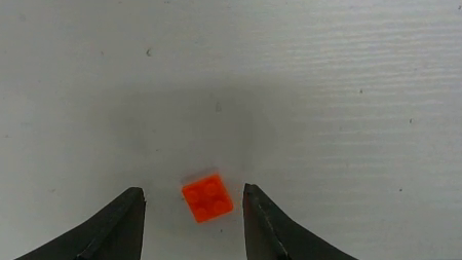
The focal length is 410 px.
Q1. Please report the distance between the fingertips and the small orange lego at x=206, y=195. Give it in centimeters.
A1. 1.5 cm

